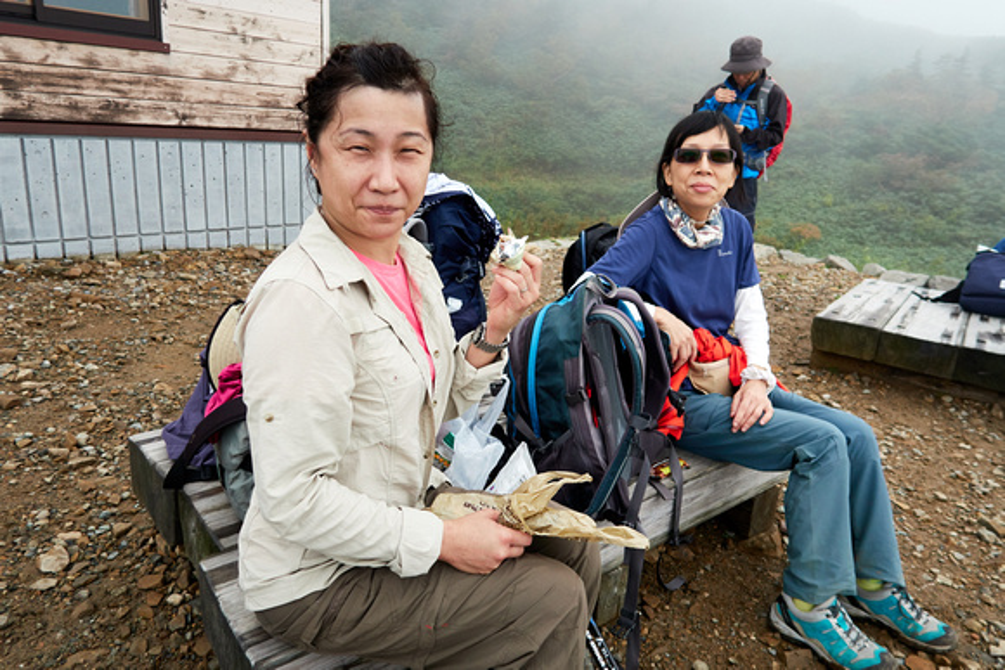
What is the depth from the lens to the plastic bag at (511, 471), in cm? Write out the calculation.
Edges: (526, 443), (490, 493)
Actual size parallel to the image plane ≈ 19.9 cm
Size in pixels = √((526 − 490)² + (493 − 443)²) = 62 px
Focal length ≈ 650 px
Depth = focal length × actual size / size in pixels = 650 × 19.9 / 62 = 208.6 cm
